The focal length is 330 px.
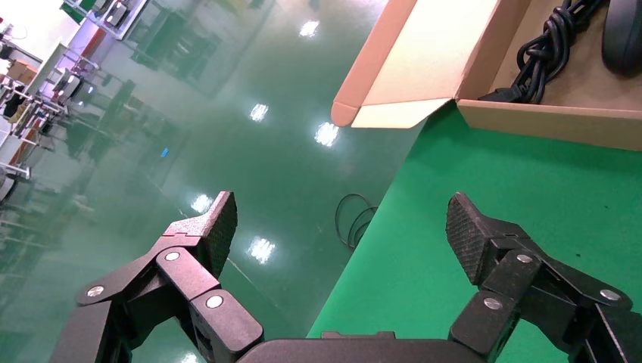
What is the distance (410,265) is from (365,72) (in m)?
0.331

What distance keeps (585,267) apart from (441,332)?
136 millimetres

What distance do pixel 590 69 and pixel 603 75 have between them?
1.4cm

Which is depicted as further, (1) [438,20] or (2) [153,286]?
(1) [438,20]

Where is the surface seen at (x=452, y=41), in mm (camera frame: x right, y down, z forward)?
(182, -202, 457)

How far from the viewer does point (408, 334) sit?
337mm

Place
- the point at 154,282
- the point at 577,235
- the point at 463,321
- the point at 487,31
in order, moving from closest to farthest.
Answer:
the point at 463,321 → the point at 154,282 → the point at 577,235 → the point at 487,31

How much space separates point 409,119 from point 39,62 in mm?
6047

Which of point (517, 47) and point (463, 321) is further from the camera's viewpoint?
point (517, 47)

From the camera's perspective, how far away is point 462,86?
1.223 ft

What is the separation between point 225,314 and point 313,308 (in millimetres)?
1211

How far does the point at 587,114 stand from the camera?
10.94 inches

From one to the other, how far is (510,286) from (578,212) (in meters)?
0.265

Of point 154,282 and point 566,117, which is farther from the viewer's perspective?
point 566,117

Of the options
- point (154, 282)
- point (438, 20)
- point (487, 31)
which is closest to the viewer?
point (154, 282)

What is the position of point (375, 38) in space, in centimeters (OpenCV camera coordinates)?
(9.1, -24.9, 55.7)

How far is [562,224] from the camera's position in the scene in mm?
295

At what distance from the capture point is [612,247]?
269 mm

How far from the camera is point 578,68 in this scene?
0.338 m

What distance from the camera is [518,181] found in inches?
12.99

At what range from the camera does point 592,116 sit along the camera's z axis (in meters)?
0.276

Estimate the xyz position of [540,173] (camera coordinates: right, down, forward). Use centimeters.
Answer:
(21.5, -1.2, 32.1)

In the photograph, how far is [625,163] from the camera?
11.23 inches
